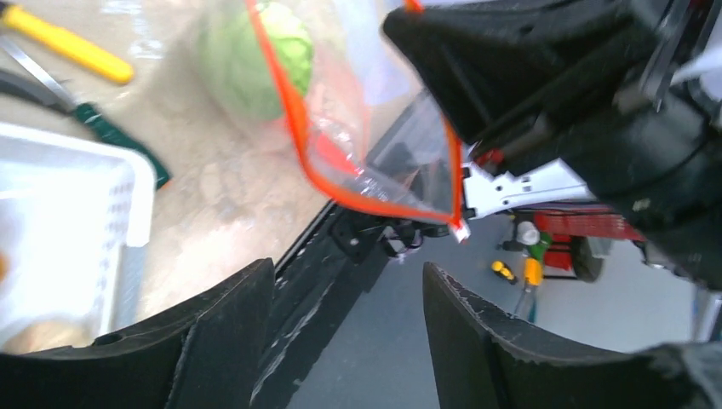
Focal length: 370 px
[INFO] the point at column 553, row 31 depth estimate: 13.5 centimetres
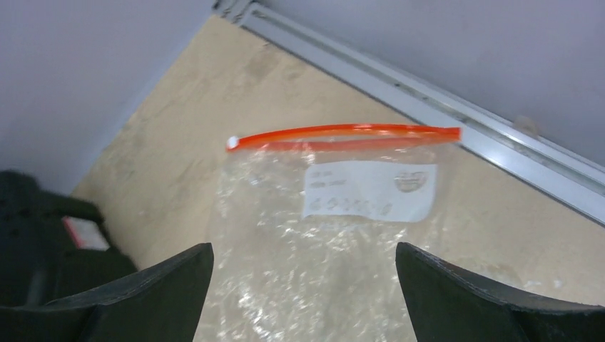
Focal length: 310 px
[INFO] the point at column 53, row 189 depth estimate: 46.2 centimetres
